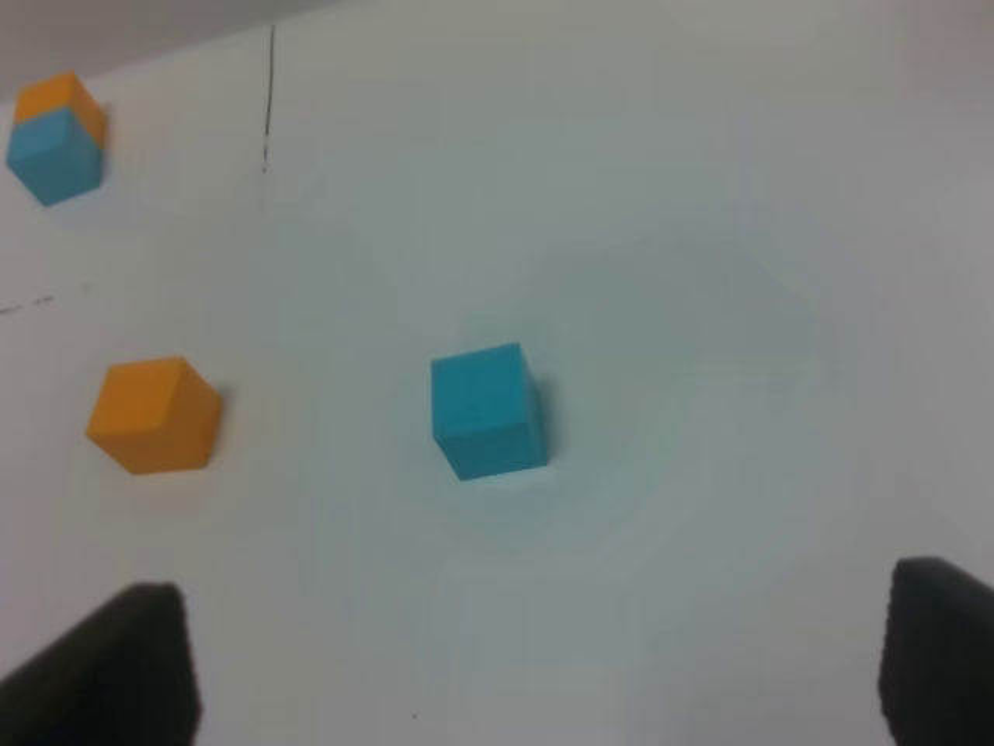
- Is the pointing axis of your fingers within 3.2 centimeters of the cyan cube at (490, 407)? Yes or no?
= no
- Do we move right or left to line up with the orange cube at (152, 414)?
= left
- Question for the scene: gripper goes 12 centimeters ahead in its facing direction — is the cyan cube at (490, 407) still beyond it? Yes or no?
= yes
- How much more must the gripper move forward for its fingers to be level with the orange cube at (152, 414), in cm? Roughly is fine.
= 28
